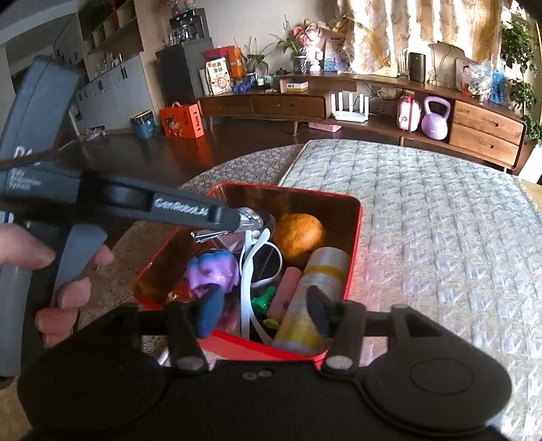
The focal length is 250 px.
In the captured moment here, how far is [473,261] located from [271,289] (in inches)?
10.21

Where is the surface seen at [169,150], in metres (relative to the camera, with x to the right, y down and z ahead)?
(-0.848, -0.718, 2.041)

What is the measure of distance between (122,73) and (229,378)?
3369mm

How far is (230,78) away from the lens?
6.365ft

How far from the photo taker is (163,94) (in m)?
2.23

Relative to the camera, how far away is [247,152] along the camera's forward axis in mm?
1719

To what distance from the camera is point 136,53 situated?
204.7cm

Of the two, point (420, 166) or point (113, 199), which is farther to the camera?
point (420, 166)

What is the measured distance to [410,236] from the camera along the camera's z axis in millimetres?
289

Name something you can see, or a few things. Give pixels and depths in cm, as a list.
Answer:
- pink stick (286, 292): 21.7 cm

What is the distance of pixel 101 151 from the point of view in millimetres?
2599

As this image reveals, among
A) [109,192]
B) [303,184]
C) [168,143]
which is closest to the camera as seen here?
[109,192]

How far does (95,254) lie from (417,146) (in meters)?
1.86

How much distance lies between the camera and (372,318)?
0.08 meters

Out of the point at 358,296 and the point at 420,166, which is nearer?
the point at 358,296

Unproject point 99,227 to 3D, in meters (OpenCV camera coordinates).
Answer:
(-0.111, -0.002, 0.142)

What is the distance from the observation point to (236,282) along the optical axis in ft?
0.76

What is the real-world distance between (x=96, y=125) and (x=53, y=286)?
456.3 centimetres
